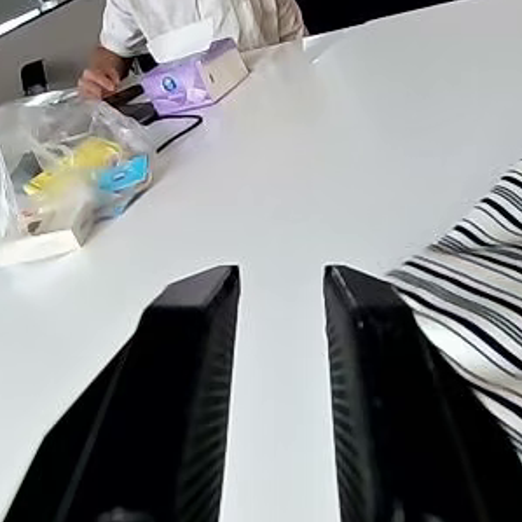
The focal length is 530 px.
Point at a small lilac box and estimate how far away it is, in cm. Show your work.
Pixel: (194, 81)
Endpoints: (150, 100), (241, 60)
Size in the image = √((241 - 150)² + (100 - 60)²) = 99 px
Actual size ≈ 15.4 cm
Distance = focal length × actual size / size in the image = 530 × 15.4 / 99 = 82.4 cm
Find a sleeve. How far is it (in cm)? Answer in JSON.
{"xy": [121, 35], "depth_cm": 112.8}
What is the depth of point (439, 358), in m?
0.07
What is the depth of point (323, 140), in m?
0.50
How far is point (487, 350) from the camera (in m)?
0.22
